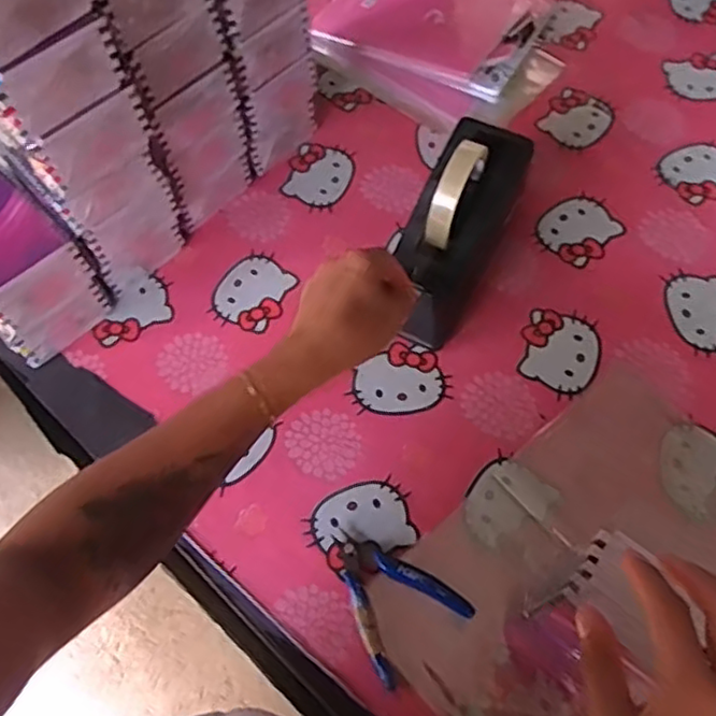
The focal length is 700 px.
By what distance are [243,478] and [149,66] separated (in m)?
0.354

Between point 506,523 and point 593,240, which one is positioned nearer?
point 506,523

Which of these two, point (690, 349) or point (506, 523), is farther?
point (690, 349)

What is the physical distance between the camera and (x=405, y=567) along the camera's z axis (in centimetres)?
57.7

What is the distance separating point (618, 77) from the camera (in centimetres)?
82.3

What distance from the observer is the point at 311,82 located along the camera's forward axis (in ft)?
2.400

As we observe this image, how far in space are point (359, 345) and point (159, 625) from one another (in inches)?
46.45

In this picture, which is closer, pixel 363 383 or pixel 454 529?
pixel 454 529

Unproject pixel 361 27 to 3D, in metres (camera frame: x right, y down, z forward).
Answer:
(0.005, -0.404, 0.852)

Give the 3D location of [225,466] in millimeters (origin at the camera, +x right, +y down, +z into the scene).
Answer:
(-89, 73, 468)

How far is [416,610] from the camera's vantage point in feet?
1.883

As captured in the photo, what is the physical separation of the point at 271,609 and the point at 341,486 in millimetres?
116

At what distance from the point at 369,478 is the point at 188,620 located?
1019 mm

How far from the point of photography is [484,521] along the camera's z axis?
0.591 meters

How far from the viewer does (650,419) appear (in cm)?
62.9

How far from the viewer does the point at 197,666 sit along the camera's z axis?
4.626 ft

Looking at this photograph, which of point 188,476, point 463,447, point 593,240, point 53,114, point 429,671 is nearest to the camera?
point 188,476

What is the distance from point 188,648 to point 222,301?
39.36 inches

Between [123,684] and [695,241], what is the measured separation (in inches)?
51.59

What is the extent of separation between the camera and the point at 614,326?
0.673 metres

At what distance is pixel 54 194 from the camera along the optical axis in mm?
541

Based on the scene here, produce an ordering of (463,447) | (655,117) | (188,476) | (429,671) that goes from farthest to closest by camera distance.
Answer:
(655,117) > (463,447) > (429,671) > (188,476)

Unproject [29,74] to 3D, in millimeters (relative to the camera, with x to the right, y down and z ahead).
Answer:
(-220, -190, 467)
